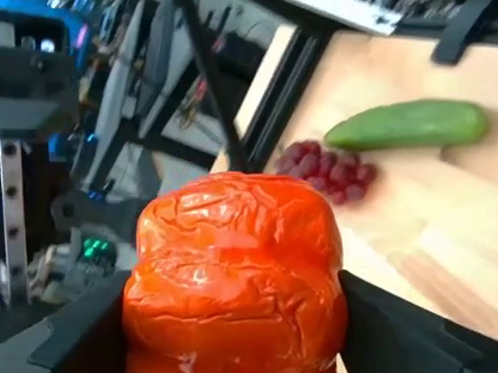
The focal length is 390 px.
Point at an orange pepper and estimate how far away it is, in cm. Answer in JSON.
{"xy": [237, 309], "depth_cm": 8.2}
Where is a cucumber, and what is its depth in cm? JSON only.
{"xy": [429, 122], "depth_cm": 29.9}
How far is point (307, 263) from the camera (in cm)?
9.1
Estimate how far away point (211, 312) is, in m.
0.083
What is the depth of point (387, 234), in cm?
34.2
